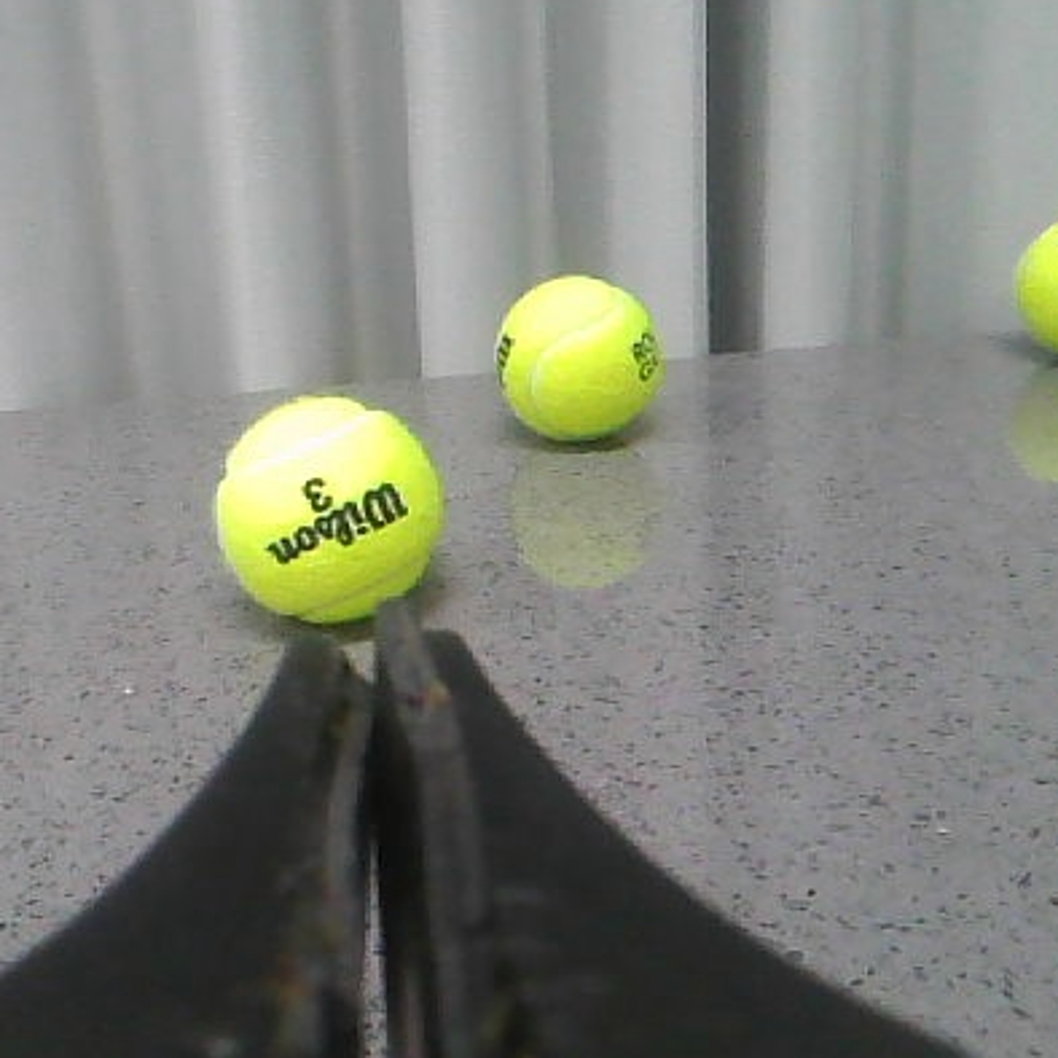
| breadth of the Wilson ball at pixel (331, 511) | 6.8 centimeters. |
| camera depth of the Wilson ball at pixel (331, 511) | 37.0 centimeters. |
